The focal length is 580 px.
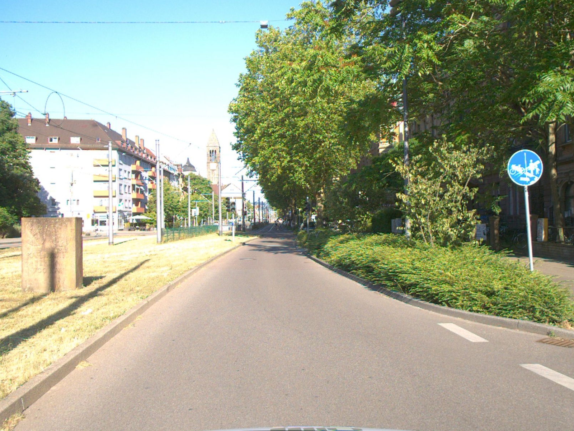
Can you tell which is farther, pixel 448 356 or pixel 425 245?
pixel 425 245

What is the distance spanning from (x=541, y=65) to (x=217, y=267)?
1308 cm

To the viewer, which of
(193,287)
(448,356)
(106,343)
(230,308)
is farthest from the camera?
(193,287)

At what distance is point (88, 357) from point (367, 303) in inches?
243

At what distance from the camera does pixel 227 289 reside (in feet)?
45.3

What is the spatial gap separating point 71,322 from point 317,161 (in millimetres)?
36412

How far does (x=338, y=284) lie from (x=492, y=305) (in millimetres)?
6210

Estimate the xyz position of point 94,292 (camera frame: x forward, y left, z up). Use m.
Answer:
(13.03, 4.32, -1.65)

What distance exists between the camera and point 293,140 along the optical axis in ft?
147

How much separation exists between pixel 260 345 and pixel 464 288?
4201 mm

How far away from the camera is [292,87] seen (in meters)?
20.0

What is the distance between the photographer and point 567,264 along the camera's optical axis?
17754 millimetres

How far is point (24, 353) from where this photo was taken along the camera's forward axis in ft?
21.4

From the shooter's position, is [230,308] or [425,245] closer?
[230,308]

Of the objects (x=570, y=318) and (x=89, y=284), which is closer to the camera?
(x=570, y=318)

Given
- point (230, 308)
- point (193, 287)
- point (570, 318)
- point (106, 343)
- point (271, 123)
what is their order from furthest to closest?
point (271, 123) → point (193, 287) → point (230, 308) → point (570, 318) → point (106, 343)

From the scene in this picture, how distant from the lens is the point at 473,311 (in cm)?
964

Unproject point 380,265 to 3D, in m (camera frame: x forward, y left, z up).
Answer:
(13.54, -2.19, -1.11)

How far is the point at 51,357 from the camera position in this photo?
6.20 m

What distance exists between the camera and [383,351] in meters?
7.01

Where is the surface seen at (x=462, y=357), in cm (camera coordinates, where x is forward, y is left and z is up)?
(670, -202, -155)

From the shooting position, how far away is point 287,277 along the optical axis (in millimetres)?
17143

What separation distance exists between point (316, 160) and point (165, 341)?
3594 centimetres
